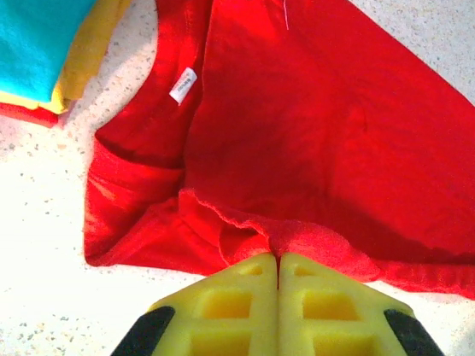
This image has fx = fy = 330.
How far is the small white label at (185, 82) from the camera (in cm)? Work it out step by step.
Real span ≈ 2.6 cm
Opposite edges: (174, 99), (193, 70)
Span in the image = √((193 - 174)² + (99 - 70)²) = 35 px
Distance = focal length × real span / span in the image = 330 × 2.6 / 35 = 24.5 cm
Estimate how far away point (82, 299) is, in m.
0.244
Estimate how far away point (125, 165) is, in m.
0.238
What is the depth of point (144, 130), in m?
0.248
